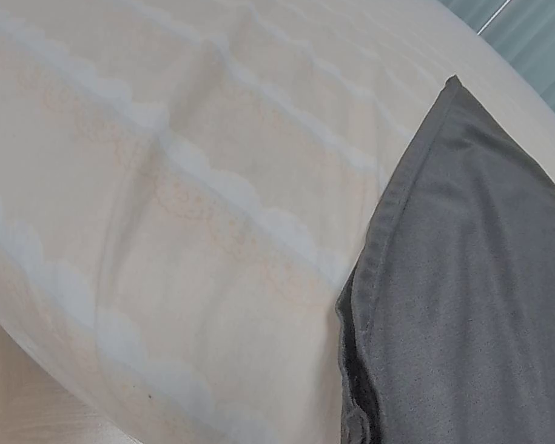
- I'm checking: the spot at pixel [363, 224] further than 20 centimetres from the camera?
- No.
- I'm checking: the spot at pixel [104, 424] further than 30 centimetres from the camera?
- Yes.
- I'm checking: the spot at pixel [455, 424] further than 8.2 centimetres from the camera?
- Yes.
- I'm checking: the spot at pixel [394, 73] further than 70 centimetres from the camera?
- No.
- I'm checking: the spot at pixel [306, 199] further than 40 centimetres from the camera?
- No.
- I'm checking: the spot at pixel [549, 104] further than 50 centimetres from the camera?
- Yes.
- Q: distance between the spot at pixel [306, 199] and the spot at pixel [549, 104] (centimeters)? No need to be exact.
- 170 centimetres.
